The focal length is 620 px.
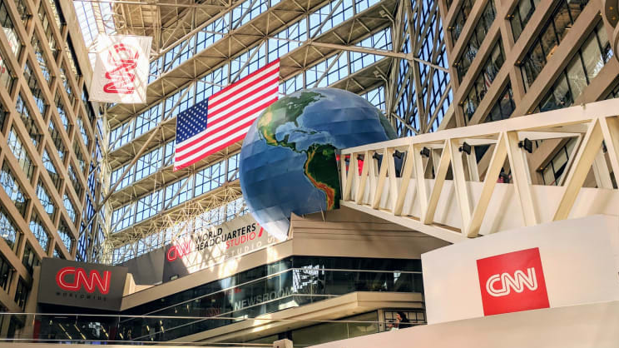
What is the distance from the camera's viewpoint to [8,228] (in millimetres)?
35462

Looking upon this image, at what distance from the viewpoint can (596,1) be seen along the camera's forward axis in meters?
19.8

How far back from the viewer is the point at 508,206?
1320 centimetres

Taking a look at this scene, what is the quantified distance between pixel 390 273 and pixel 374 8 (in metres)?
29.8

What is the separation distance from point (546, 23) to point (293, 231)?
1226cm

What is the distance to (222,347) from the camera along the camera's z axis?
16.1m

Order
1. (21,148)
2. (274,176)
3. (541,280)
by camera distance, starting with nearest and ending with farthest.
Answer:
1. (541,280)
2. (274,176)
3. (21,148)

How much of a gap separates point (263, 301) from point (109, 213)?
162 feet

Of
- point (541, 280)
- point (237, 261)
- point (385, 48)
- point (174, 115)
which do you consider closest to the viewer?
point (541, 280)

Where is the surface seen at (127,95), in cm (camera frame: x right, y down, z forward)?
(-971, -419, 3301)

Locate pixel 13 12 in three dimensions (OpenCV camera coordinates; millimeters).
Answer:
(-16721, -9141, 34910)

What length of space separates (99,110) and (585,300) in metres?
57.6

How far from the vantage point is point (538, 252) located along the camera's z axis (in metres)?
8.18

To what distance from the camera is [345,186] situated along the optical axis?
21212mm

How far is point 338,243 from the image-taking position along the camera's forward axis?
23666 millimetres

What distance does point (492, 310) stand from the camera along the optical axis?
8194 mm

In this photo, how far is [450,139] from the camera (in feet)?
45.0

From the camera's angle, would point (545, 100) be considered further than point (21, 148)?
No

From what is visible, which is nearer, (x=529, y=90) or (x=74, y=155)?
(x=529, y=90)

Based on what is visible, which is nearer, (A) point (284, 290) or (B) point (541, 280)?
(B) point (541, 280)

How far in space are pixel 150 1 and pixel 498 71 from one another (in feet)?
112

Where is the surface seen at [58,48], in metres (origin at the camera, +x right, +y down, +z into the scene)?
(-17.95, -8.95, 44.19)

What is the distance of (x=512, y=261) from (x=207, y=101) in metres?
28.1
